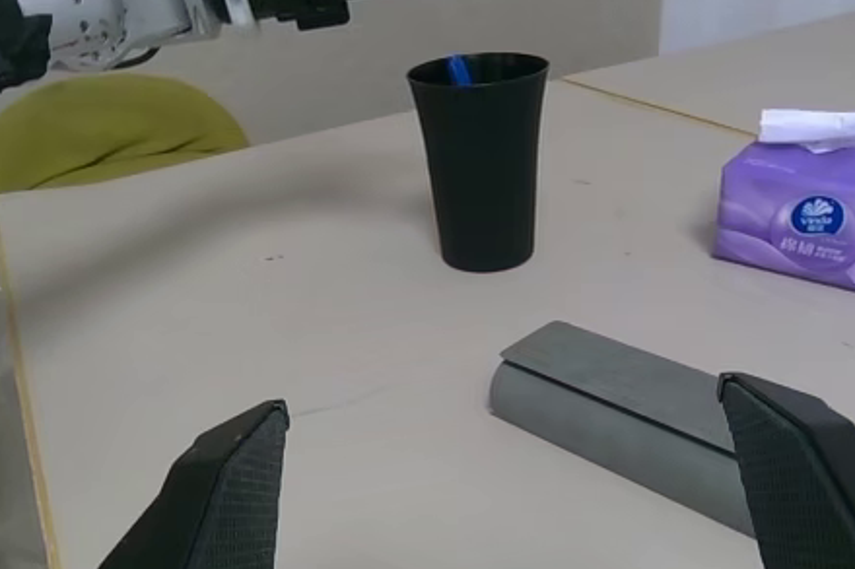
Can the hand, opened 3.5 cm, get around the black cup? Reply YES or NO. Answer: NO.
Sanity check: how long is the black cup really, in cm? Roughly is fine. Just the number. Answer: 13
Length of the straight line joining the black cup located at (480, 125) and the white tissue located at (820, 133), in cm? Roughly is fine. Just the number. Answer: 18
